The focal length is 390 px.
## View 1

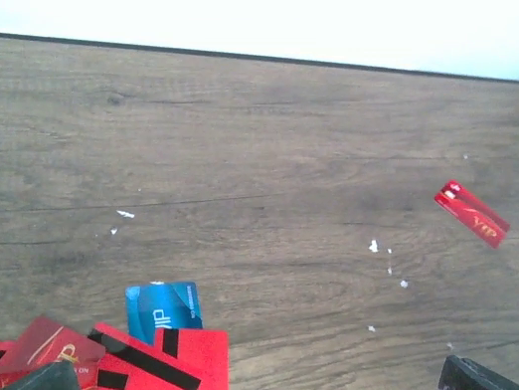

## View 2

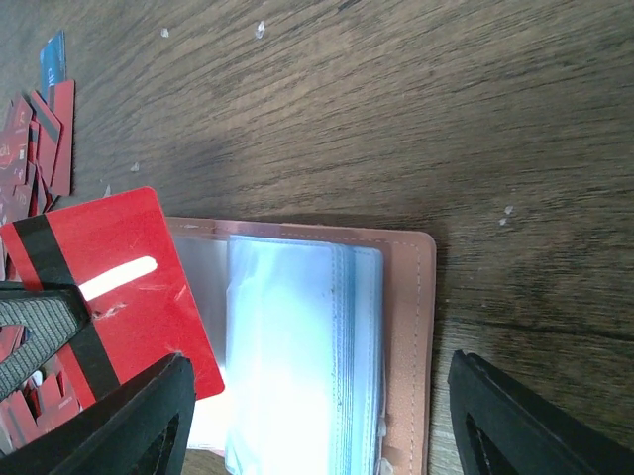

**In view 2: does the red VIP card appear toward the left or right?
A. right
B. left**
B

